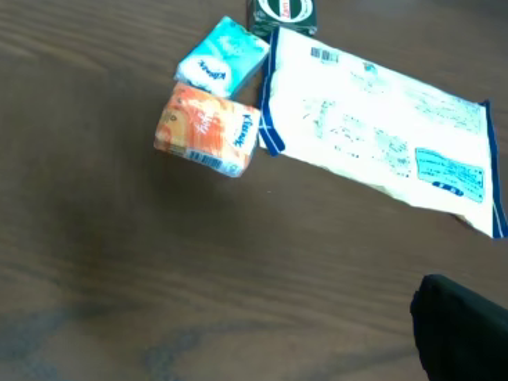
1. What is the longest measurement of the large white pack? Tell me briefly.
About 0.21 meters, I think.
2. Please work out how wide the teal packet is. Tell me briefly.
About 0.05 meters across.
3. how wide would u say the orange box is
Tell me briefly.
Around 0.07 meters, I'd say.
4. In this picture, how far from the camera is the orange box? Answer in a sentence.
Its depth is about 0.34 meters.
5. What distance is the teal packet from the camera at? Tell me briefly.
Maybe 0.37 meters.
